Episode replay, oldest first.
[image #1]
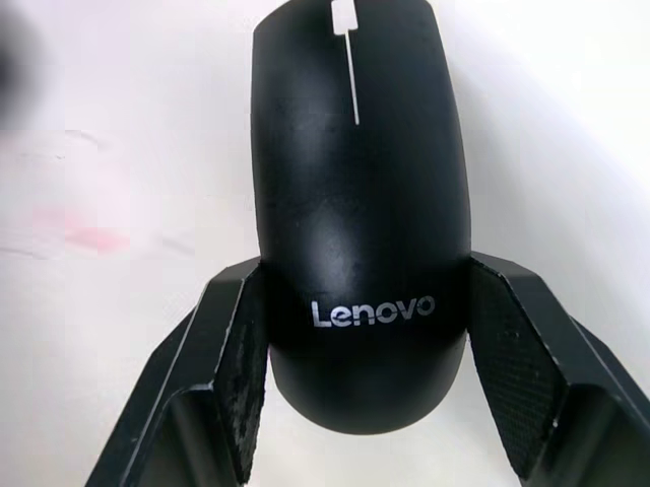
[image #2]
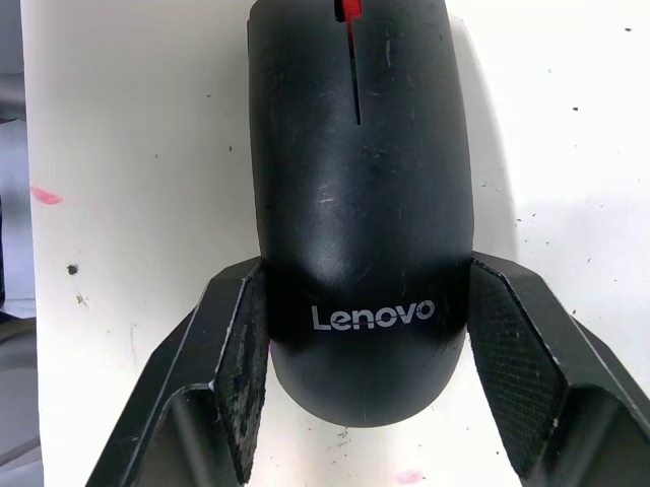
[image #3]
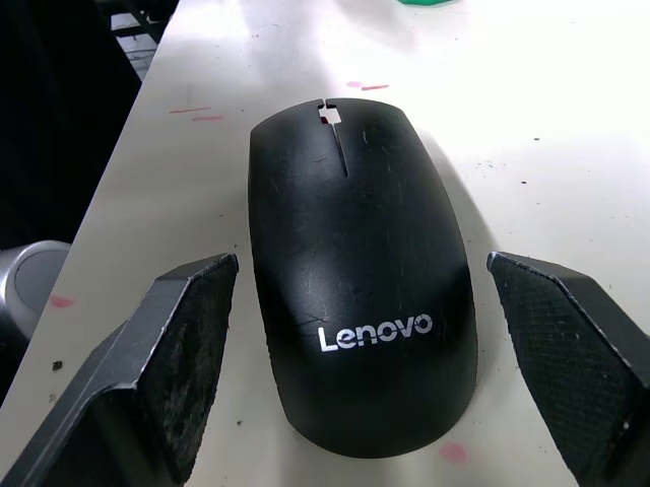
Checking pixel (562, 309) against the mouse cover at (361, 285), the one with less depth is pixel (562, 309).
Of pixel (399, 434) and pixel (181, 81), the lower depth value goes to pixel (399, 434).
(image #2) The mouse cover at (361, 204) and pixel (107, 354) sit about 10.1 centimetres from each other.
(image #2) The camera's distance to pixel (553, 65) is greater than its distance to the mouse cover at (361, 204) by 4.0 centimetres.
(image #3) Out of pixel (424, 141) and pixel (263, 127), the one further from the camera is pixel (424, 141).
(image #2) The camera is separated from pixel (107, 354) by 12.8 centimetres.
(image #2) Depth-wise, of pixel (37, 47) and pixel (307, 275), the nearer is pixel (307, 275).
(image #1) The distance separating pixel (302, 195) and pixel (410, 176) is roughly 2.4 centimetres.
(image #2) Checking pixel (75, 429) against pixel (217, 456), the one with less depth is pixel (217, 456).
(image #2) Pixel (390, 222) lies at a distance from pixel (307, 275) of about 2.0 centimetres.
